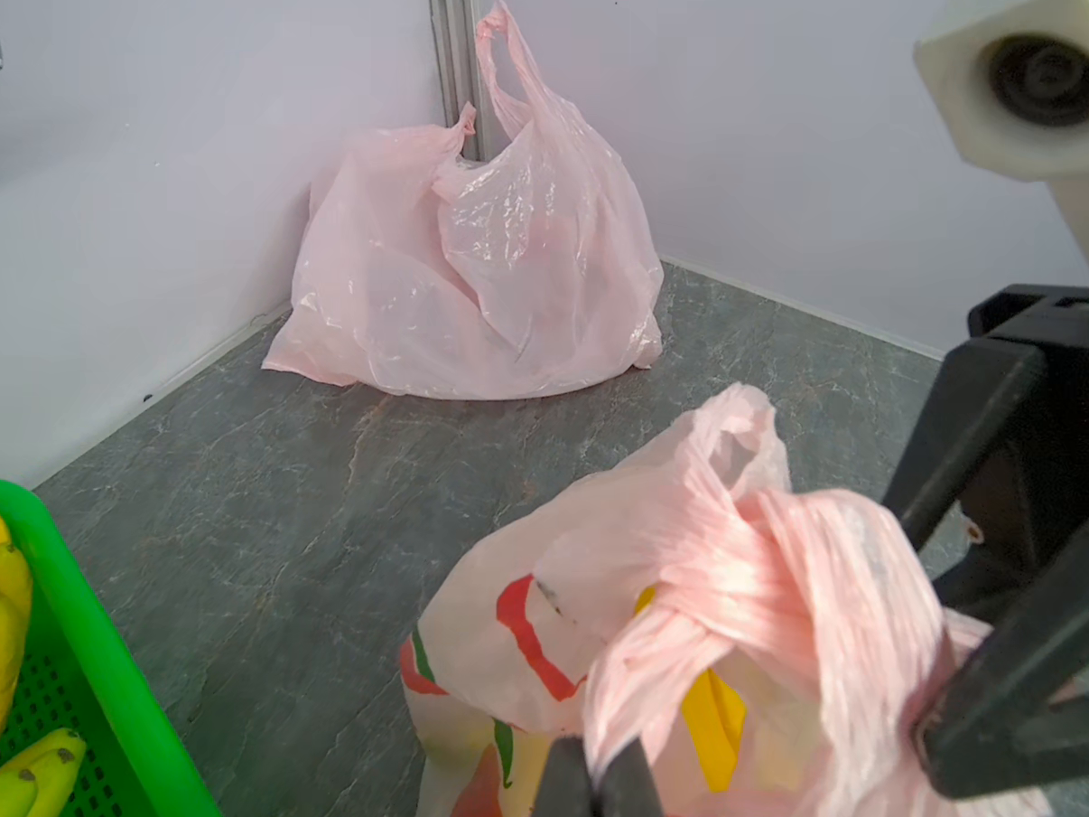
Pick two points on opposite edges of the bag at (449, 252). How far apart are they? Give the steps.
Actual size ≈ 25.7 cm
Opposite edges: (347, 146), (579, 388)
Size in pixels = √((579 − 347)² + (388 − 146)²) = 335 px
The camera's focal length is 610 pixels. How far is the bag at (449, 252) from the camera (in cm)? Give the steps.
Depth = focal length × actual size / size in pixels = 610 × 25.7 / 335 = 46.8 cm
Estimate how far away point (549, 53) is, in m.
0.630
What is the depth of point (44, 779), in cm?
24.9
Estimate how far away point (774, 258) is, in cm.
61.4
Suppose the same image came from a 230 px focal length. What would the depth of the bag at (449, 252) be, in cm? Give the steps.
Depth = focal length × actual size / size in pixels = 230 × 25.7 / 335 = 17.6 cm
